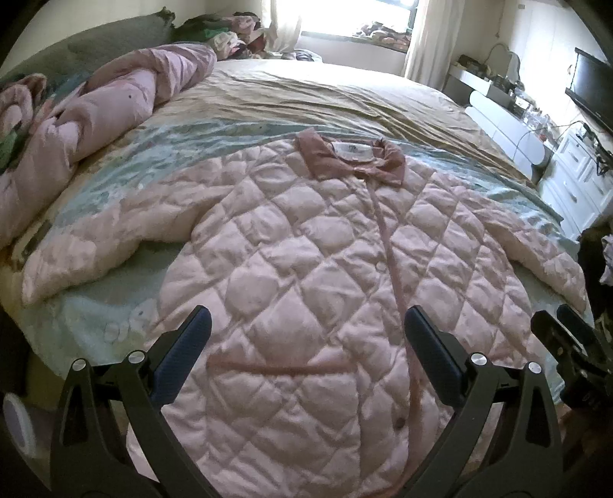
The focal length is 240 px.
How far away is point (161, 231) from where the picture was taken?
288 millimetres

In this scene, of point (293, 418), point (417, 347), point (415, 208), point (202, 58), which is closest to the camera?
point (417, 347)

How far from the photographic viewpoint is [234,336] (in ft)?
0.703

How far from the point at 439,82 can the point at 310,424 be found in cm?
316.1

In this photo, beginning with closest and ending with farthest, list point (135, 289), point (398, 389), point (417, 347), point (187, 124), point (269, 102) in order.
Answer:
1. point (417, 347)
2. point (398, 389)
3. point (135, 289)
4. point (187, 124)
5. point (269, 102)

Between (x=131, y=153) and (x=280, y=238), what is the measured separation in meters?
0.546

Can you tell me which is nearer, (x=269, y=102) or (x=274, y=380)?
(x=274, y=380)

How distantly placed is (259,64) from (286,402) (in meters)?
1.696

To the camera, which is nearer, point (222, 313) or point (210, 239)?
point (222, 313)

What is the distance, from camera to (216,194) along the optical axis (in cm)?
34.7

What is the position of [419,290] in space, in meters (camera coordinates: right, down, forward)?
(0.145, 0.060, 0.275)

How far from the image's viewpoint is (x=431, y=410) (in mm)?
177

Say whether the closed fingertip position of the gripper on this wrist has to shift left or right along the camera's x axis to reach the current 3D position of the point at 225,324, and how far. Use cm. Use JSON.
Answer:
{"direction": "left", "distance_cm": 8.2}

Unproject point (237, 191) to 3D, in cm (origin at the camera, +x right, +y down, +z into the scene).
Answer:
(-11.1, -8.5, 36.4)

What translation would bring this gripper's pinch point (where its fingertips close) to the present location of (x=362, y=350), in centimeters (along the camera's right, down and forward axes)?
(5.7, 7.3, 8.8)

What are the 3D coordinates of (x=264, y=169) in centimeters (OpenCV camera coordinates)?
(-7.6, -13.5, 40.7)

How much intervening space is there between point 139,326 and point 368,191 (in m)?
0.412

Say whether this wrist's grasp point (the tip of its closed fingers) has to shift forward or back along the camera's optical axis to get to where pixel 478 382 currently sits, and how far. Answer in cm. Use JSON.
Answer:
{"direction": "back", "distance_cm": 8.0}

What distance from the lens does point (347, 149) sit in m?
0.484

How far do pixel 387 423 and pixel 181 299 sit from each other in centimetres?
25.3

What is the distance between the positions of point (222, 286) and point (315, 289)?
0.349 ft

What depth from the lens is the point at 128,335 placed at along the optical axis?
0.219m

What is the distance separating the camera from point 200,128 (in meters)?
0.571

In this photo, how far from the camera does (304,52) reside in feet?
6.178

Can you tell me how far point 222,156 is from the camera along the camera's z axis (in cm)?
43.1

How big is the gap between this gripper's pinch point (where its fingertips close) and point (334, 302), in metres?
0.131

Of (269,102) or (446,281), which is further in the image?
(269,102)
